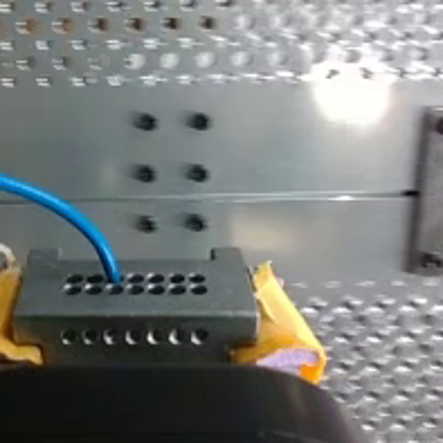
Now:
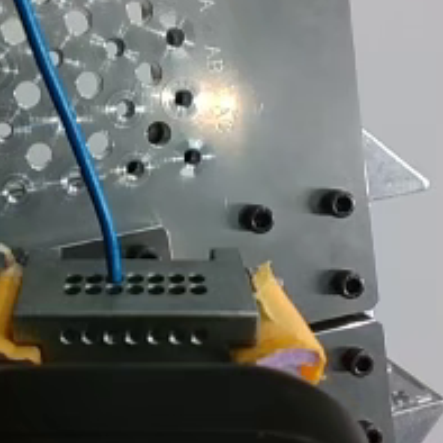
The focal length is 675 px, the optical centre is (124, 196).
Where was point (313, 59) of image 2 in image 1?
out of view
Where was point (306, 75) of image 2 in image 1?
out of view
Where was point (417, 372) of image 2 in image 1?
out of view
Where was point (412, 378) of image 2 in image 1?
out of view
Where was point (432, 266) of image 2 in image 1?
out of view
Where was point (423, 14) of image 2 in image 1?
out of view
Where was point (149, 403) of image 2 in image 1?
on the gripper
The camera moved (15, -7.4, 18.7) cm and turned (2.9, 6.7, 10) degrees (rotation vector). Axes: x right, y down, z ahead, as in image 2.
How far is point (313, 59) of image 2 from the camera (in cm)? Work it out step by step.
Match in image 1: out of view, so can't triangulate
Estimated depth ≈ 23.0 cm
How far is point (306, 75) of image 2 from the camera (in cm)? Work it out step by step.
Match in image 1: out of view, so can't triangulate
Estimated depth ≈ 23.0 cm
